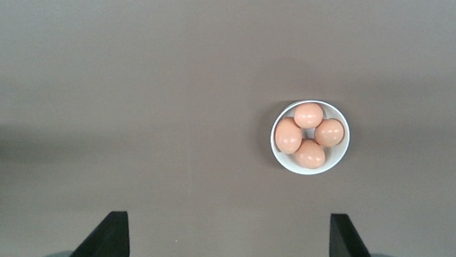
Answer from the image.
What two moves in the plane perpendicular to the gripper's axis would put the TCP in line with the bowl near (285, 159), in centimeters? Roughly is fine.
The gripper should go 6 cm to the right and 8 cm down.
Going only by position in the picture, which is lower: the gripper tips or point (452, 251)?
Point (452, 251) is lower in the picture.
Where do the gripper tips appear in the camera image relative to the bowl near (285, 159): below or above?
The gripper tips appear below the bowl near (285, 159) in the camera image.
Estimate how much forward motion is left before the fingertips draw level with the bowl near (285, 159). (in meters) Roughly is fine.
0.36 m ahead.
